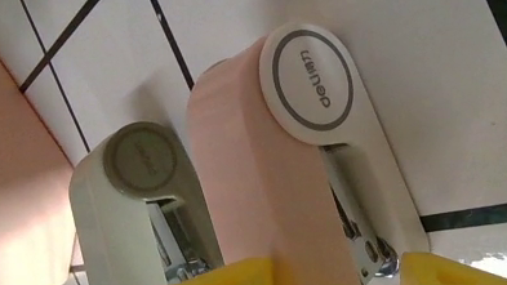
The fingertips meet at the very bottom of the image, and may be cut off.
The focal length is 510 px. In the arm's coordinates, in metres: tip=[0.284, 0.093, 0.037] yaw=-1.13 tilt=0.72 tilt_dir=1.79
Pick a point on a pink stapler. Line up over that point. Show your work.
Pink stapler: at (249, 191)
Where the gripper would land: (343, 276)
Error right in the image ≈ -0.017 m
Error up in the image ≈ 0.016 m
Image right, in the arm's axes = (cos(yaw), sin(yaw)) = (cos(-1.13), sin(-1.13)) = (0.427, -0.904)
Image up, in the arm's axes = (-sin(yaw), cos(yaw)) = (0.904, 0.427)
Move = error right × image right + error up × image up = -0.017 × (0.427, -0.904) + 0.016 × (0.904, 0.427) = (0.007, 0.022) m
Goal = tip + move = (0.284, 0.093) + (0.007, 0.022) = (0.291, 0.115) m
Distance to move = √(0.007² + 0.022²) = 0.023 m
Lined up before the move (within 0.02 m)? 0.023 ≥ 0.02, so no
